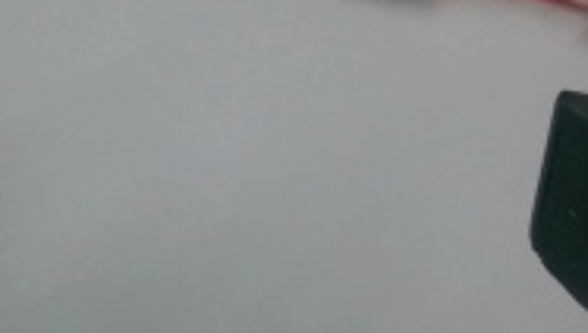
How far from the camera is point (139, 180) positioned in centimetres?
23.2

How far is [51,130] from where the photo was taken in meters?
0.240

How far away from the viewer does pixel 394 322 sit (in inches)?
8.33

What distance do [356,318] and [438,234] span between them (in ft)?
0.144

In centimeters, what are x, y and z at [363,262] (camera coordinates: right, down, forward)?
(2.1, 3.1, 22.4)

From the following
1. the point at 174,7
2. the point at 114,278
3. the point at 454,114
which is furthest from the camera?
the point at 174,7

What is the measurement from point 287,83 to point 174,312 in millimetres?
106

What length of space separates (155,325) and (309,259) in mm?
53

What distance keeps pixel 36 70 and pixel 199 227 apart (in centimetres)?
9.7

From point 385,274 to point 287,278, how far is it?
0.102 ft

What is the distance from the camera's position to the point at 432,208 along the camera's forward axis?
240 mm

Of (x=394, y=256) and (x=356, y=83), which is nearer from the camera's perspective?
(x=394, y=256)

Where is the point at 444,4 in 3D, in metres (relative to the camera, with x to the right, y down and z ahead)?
(0.066, -0.072, 0.310)

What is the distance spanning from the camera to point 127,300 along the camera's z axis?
204mm

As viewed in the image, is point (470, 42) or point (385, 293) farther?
point (470, 42)

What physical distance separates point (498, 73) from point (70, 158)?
172mm

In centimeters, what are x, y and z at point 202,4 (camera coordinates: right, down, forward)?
(-4.0, -7.0, 29.2)

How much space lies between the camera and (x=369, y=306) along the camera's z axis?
0.214m

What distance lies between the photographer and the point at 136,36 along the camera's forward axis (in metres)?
0.276

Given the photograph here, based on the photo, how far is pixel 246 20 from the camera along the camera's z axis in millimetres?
290

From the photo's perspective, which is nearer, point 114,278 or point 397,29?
point 114,278

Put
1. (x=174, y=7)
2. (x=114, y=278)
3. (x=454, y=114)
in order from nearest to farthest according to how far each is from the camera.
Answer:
(x=114, y=278), (x=454, y=114), (x=174, y=7)

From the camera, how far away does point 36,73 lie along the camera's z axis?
25.6cm
